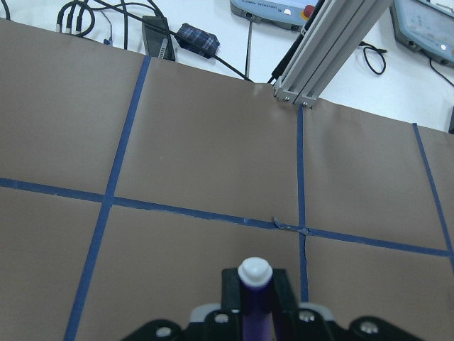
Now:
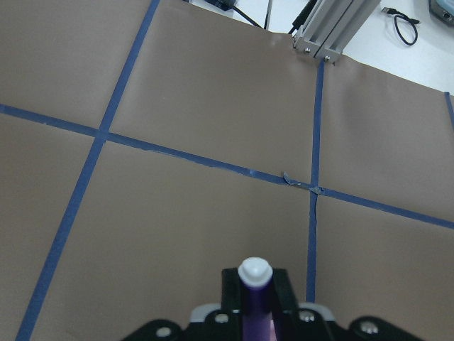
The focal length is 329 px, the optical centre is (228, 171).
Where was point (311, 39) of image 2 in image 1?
[289, 89]
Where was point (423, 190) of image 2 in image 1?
[399, 220]
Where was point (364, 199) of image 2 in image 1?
[347, 235]
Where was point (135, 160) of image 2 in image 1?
[140, 221]
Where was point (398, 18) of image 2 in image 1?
[367, 49]
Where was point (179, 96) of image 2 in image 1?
[175, 154]
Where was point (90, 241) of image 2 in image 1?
[106, 303]
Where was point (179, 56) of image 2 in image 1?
[172, 115]
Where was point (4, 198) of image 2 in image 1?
[26, 271]
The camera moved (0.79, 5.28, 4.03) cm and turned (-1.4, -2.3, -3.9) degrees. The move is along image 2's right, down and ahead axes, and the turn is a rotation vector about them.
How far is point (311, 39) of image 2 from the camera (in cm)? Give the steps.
In image 1: (289, 89)
Lens distortion: small
Without the rotation = (289, 89) rotated by (1.4, 2.3, 3.9) degrees = (309, 85)
Disparity in y = 85 - 39 = 46 px
Pixels from centre = 85 - 171 = -86 px
Depth = (focal length × move down - pixels from centre × move ahead) / disparity = (329 × 5.28 - (-86) × 4.03) / 46 = (1737.12 - (-346.58)) / 46 = 2083.7 / 46 = 45.3 cm
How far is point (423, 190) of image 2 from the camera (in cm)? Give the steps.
In image 1: (399, 220)
Lens distortion: small
Without the rotation = (399, 220) rotated by (1.4, 2.3, 3.9) degrees = (412, 225)
Disparity in y = 225 - 190 = 35 px
Pixels from centre = 225 - 171 = 54 px
Depth = (focal length × move down - pixels from centre × move ahead) / disparity = (329 × 5.28 - 54 × 4.03) / 35 = (1737.12 - 217.62) / 35 = 1519.5 / 35 = 43.4 cm
